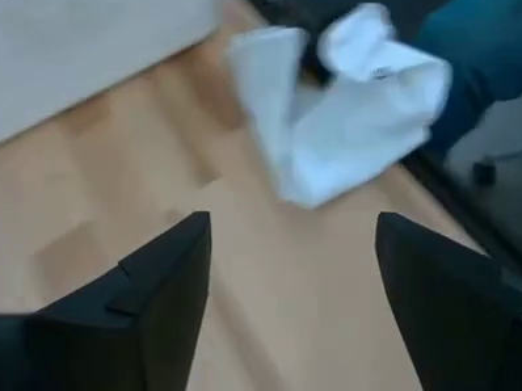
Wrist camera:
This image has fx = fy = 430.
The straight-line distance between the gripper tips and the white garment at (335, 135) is 15.6 centimetres.
